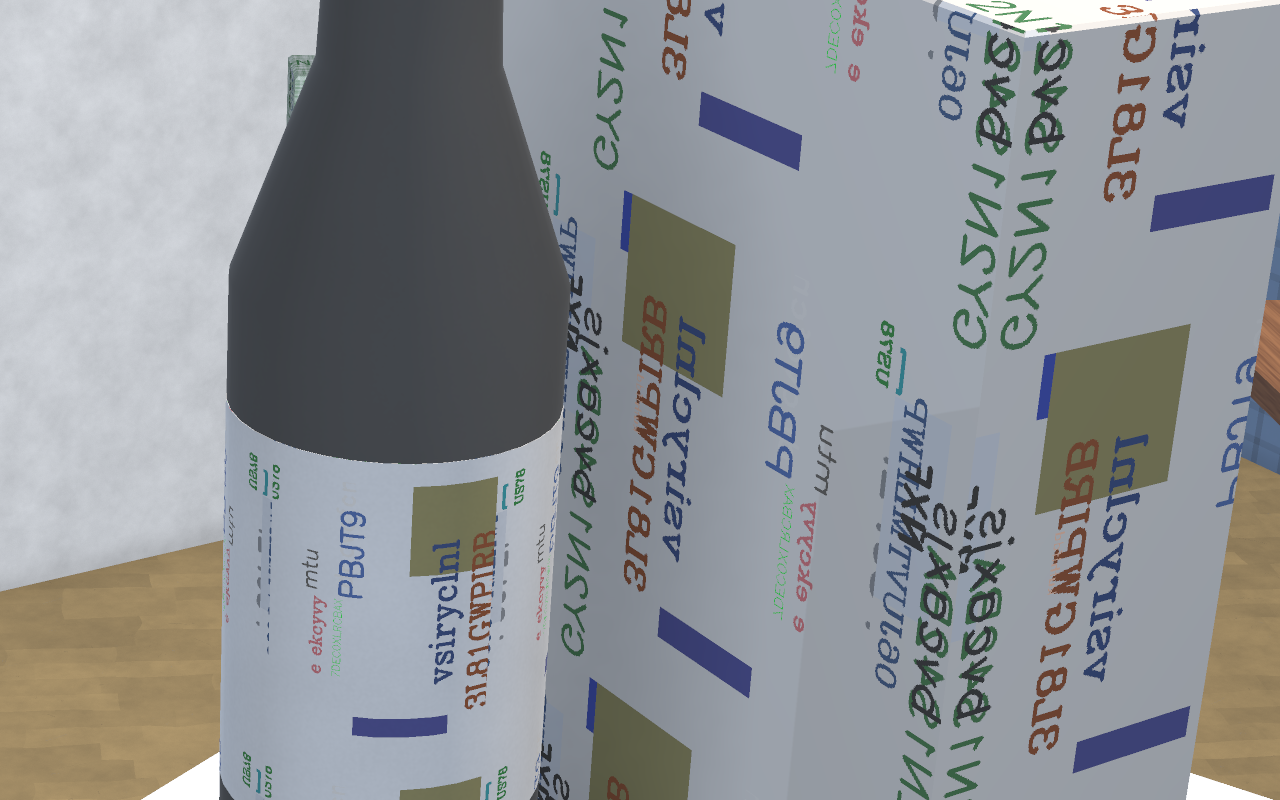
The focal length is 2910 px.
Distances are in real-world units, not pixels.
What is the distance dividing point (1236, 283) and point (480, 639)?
0.144m

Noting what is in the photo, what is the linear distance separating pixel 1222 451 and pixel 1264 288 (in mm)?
30

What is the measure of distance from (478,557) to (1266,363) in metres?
0.493

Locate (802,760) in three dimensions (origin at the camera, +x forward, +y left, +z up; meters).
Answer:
(0.519, -0.029, -0.064)

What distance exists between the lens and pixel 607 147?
0.537 metres

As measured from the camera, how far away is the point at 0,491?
3.677 meters

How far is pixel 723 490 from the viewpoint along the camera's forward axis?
525mm

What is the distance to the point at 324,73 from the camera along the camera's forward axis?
1.605 feet

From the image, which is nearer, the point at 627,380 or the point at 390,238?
the point at 390,238

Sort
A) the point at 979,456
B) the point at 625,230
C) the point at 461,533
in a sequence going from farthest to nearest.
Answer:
the point at 625,230
the point at 461,533
the point at 979,456

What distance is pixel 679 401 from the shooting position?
20.93 inches

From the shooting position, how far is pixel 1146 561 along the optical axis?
504 mm

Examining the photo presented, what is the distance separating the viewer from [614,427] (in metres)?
0.550

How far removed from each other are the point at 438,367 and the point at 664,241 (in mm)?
59

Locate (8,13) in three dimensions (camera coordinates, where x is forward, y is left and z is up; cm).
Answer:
(345.7, 75.0, 45.9)

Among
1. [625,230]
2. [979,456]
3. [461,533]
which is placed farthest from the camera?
[625,230]

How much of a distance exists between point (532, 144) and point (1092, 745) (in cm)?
15.5

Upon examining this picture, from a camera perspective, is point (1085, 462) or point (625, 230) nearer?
point (1085, 462)

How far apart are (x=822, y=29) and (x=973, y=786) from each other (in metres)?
0.131

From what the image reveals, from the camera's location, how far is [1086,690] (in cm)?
50.6

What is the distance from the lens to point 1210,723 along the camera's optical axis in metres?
3.623

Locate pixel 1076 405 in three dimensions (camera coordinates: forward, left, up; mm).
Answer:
(478, -72, -1)
